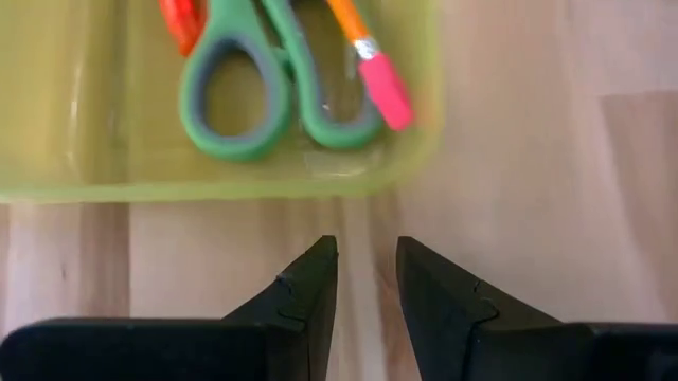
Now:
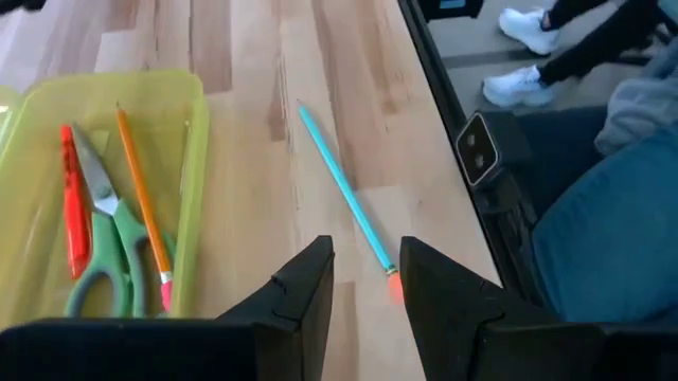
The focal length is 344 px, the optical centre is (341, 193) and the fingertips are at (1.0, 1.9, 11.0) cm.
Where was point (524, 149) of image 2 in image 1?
out of view
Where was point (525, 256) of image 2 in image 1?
out of view
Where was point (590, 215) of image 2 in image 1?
out of view
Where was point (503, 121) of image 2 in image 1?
out of view
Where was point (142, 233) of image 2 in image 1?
out of view
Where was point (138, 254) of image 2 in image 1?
[294, 12]
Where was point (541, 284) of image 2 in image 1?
out of view
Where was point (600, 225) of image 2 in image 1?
out of view
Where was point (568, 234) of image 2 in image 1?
out of view
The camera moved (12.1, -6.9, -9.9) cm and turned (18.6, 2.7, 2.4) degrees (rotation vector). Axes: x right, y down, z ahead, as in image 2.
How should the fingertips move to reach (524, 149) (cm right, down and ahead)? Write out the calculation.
Same point in image 1: out of view, so can't triangulate
Depth by eye: about 23.6 cm
Right of the camera = (x - centre x) * depth / focal length = (524 - 341) * 23.6 / 344 = 12.6 cm
Down from the camera = (y - centre y) * depth / focal length = (149 - 193) * 23.6 / 344 = -3.0 cm
Offset = (right, down, depth) - fingertips = (12.6, -3.0, 23.6) - (1.0, 1.9, 11.0) = (11.6, -4.9, 12.6) cm
Is that point where the fingertips would close? no
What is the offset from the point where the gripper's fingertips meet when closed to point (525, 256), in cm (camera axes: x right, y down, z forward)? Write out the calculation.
Same point in image 1: out of view, so can't triangulate
Depth by eye: about 24.5 cm
Right of the camera: about 13.3 cm
Down from the camera: about 4.5 cm
Offset = (right, down, depth) - fingertips = (13.3, 4.5, 24.5) - (1.0, 1.9, 11.0) = (12.3, 2.6, 13.5) cm
Is that point where the fingertips would close? no
